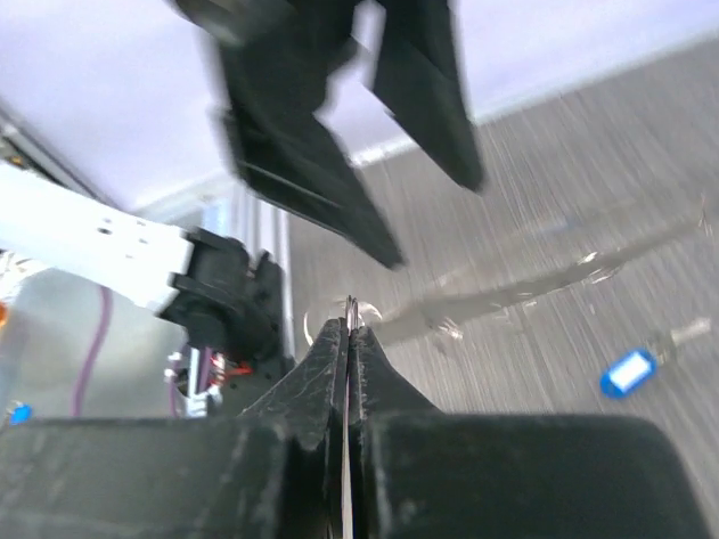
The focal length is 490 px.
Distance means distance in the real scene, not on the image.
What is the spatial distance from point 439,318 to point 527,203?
158 mm

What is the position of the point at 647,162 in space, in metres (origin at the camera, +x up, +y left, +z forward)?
(0.108, -0.291, 0.495)

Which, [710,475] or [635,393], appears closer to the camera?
[710,475]

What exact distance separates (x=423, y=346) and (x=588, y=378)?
144 mm

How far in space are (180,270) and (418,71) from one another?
0.947 feet

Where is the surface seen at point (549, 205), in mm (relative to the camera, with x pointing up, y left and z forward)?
(66, -196, 507)

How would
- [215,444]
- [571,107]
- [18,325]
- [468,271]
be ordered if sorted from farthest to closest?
[18,325] > [571,107] > [468,271] > [215,444]

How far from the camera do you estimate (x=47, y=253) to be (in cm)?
38.2

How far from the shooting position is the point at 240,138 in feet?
0.621

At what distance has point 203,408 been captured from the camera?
1.673 feet

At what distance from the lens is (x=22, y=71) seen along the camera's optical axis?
22.96 inches

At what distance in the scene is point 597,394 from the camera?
1.275ft

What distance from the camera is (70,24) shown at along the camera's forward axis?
0.550 m

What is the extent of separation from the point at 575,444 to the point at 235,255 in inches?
17.41

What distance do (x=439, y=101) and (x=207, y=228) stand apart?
1.770 feet

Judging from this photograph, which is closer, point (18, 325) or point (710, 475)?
point (710, 475)

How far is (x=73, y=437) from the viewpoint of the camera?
0.109ft

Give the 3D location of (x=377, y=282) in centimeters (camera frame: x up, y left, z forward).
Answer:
(-1.3, -2.0, 52.8)

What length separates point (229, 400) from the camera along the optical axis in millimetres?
498

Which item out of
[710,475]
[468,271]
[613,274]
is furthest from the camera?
[468,271]

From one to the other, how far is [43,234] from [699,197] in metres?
0.562

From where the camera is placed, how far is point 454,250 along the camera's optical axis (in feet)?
1.694

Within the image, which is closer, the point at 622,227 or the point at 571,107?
the point at 622,227
